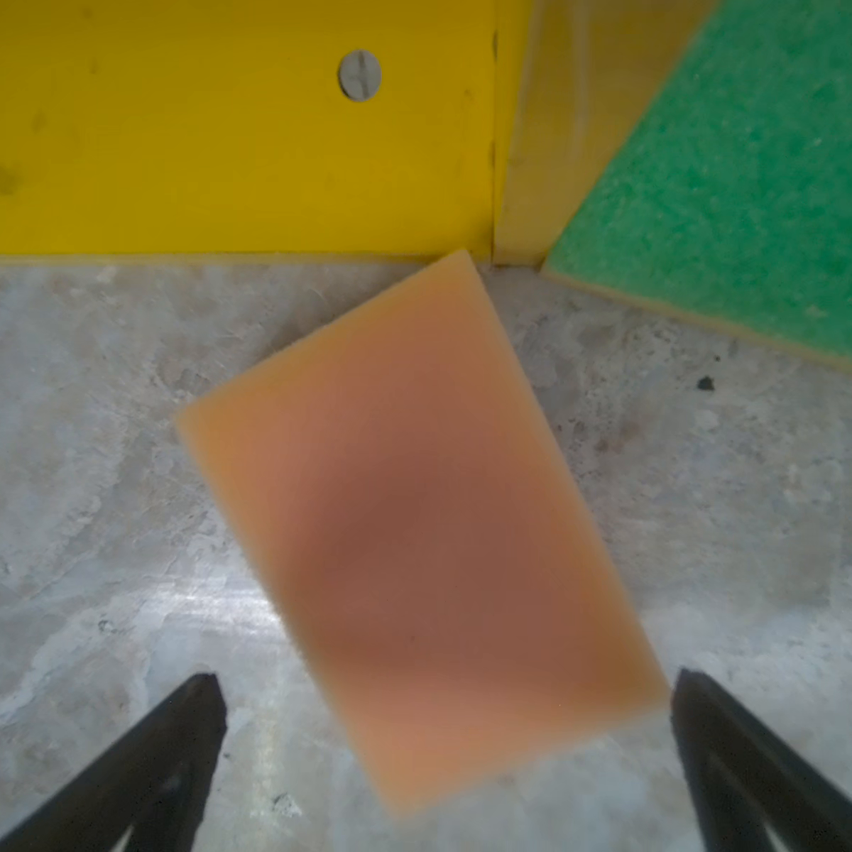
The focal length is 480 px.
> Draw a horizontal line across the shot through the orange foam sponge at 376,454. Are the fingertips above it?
no
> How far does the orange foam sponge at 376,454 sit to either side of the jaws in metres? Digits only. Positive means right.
-0.014
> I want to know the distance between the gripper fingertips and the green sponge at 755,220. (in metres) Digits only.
0.111
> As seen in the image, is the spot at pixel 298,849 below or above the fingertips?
below
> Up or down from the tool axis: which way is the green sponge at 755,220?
up
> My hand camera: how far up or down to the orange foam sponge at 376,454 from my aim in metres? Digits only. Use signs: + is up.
0.037
